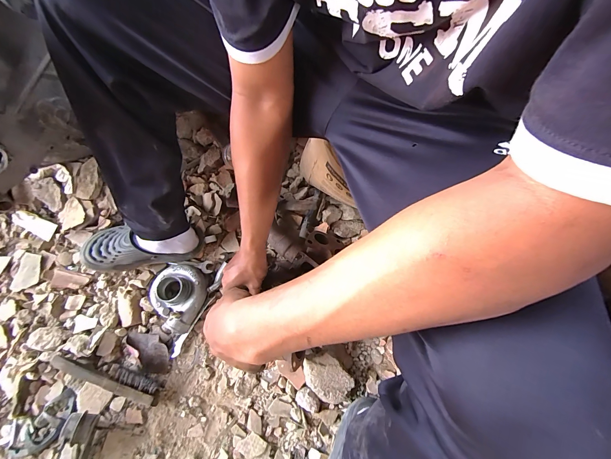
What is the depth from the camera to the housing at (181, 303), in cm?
64.4
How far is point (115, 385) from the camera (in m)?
0.56
